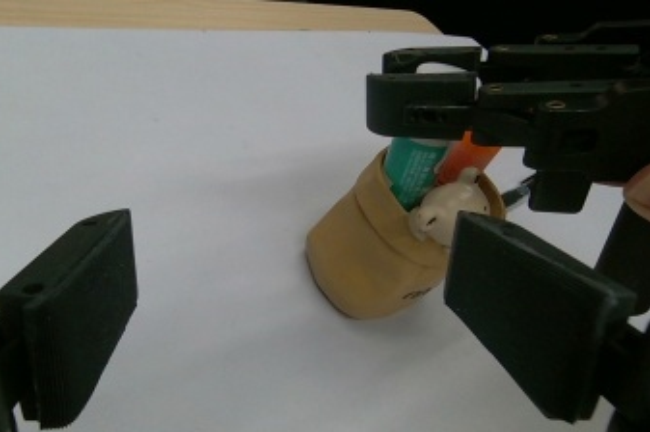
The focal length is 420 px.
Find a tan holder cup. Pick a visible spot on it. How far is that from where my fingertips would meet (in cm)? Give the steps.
Where the fingertips would meet: pixel (301, 239), depth ≈ 11.2 cm
Tan holder cup: pixel (377, 267), depth ≈ 20.8 cm
Forward = object depth − fingertip depth = 20.8 − 11.2 = 9.6 cm
Right of the fingertips ≈ 4.6 cm
Down from the fingertips ≈ 1.6 cm
Straight-line distance = √(forward² + right² + down²) = √(9.6² + 4.6² + 1.6²) = 10.8 cm
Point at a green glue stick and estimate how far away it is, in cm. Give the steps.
Position in the image: (415, 155)
Opposite edges: (386, 160), (435, 179)
Size in pixels = √((435 − 386)² + (179 − 160)²) = 53 px
True size ≈ 2.3 cm
Depth = focal length × true size / size in pixels = 420 × 2.3 / 53 = 18.2 cm
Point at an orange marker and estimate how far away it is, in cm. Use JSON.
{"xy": [467, 155], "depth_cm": 18.1}
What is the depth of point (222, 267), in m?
0.24
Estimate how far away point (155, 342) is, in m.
0.20
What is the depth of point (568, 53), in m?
0.16
